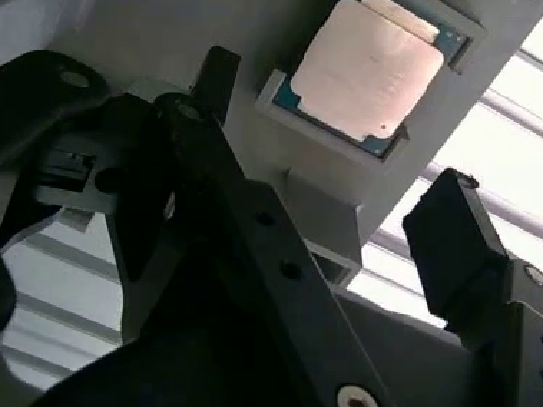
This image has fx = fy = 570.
**the cpu seen at <368, 65> or the point at <37, 275> nearer to camera
1. the cpu seen at <368, 65> 2. the point at <37, 275>**
1.

**Looking at this photo, what's the depth of the point at <474, 12>?
1. 19.1 cm 2. 30.1 cm**
1.

**Find which of the point at <503, 204> and the point at <228, 194> lies farther from the camera.
1. the point at <228, 194> 2. the point at <503, 204>**
2.

